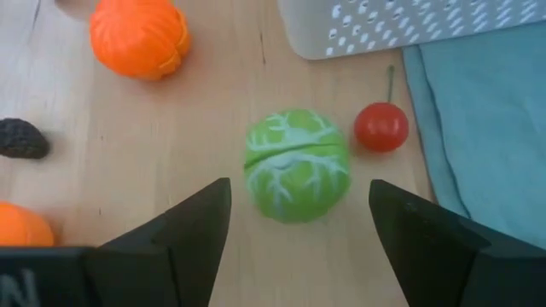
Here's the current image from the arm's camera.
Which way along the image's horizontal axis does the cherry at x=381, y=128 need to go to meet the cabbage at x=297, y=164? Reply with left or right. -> left
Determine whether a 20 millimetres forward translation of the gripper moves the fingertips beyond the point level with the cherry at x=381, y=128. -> nope
